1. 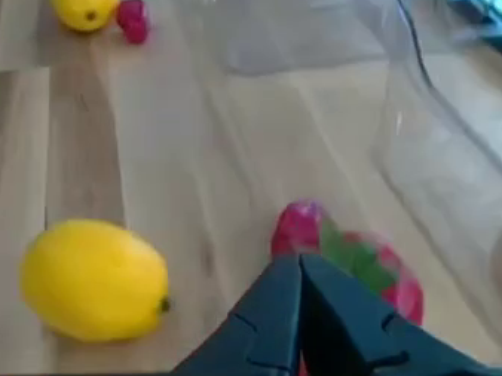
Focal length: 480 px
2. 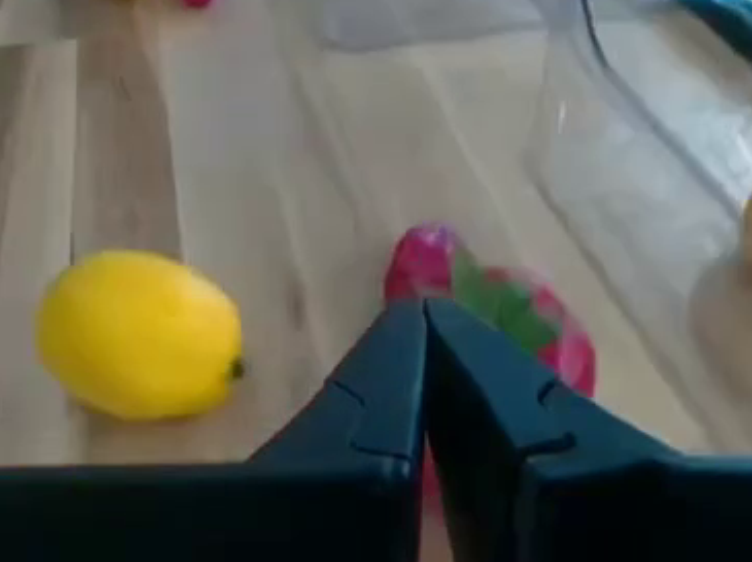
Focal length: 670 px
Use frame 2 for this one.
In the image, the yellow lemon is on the left.
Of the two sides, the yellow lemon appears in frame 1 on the left.
